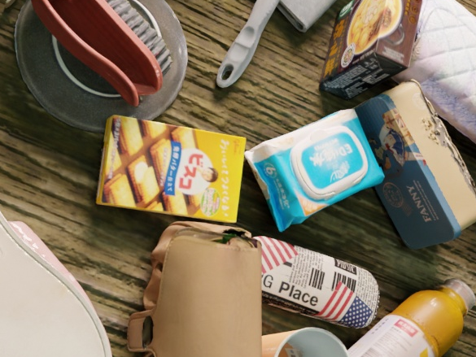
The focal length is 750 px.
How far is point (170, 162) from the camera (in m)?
0.718
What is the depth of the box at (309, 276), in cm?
76.4
